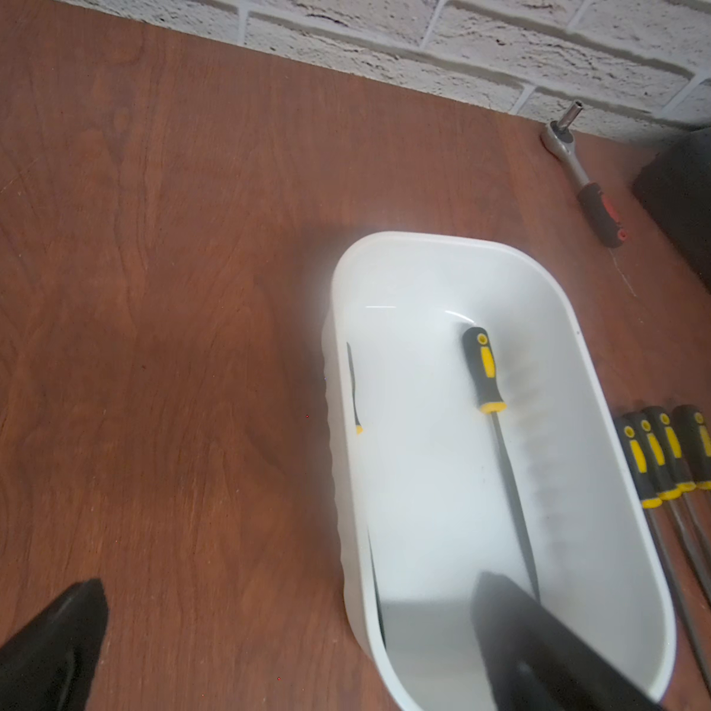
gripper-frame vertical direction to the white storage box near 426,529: Down.
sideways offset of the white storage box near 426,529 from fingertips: Right 8.3 cm.
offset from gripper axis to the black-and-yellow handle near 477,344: Right 13.6 cm, down 3.9 cm.
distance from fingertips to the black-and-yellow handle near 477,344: 25.4 cm.
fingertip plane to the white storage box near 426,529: 11.9 cm.
